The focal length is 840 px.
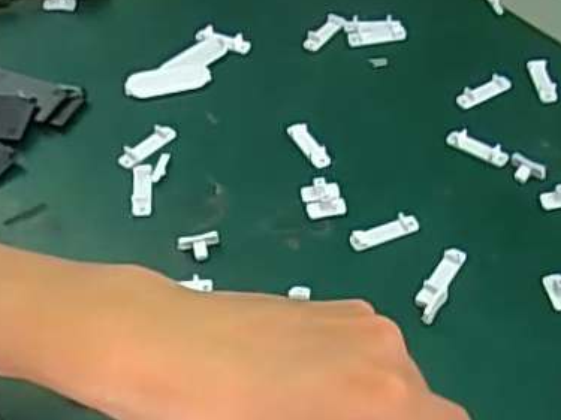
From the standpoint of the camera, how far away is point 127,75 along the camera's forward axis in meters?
0.54

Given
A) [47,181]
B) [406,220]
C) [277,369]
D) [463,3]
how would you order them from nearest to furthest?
[277,369] → [406,220] → [47,181] → [463,3]

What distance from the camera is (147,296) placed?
0.29 m

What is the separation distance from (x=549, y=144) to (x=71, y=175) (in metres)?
0.27

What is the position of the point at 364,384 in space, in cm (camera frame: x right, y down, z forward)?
(2.7, 5.7, 27.0)

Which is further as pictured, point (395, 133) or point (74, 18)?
point (74, 18)

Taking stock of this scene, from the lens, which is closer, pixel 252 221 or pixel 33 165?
pixel 252 221

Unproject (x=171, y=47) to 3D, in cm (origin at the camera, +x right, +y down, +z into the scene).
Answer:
(-6.9, -10.5, 55.8)

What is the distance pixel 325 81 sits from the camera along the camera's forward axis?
1.765ft

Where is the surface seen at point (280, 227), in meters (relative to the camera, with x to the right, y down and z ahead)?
(0.000, 0.010, 0.446)

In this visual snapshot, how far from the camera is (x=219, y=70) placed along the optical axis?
546 millimetres

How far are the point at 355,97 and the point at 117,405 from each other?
29.8 cm

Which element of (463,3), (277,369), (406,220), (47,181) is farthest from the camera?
(463,3)

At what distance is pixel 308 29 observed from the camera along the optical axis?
1.849 ft

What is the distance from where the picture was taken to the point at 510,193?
45.2 cm

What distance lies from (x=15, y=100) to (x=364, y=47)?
0.22 meters

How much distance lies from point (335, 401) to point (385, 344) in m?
0.03

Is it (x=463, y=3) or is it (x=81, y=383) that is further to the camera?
(x=463, y=3)

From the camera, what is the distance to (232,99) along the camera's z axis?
530mm

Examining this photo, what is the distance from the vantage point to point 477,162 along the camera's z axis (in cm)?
47.0

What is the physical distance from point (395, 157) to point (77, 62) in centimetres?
21.9

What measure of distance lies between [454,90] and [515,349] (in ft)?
0.61

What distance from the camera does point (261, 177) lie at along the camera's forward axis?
0.48 metres
